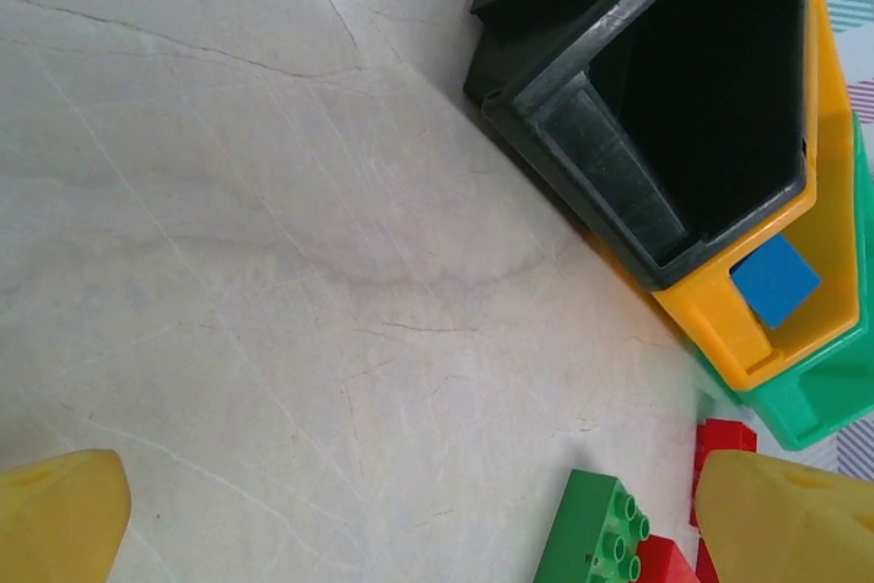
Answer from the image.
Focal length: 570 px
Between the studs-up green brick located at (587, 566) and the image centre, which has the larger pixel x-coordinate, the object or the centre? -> the object
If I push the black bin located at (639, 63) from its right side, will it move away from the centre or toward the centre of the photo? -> toward the centre
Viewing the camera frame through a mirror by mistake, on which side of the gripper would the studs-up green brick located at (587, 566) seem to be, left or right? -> left
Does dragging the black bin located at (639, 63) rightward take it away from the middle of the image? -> yes
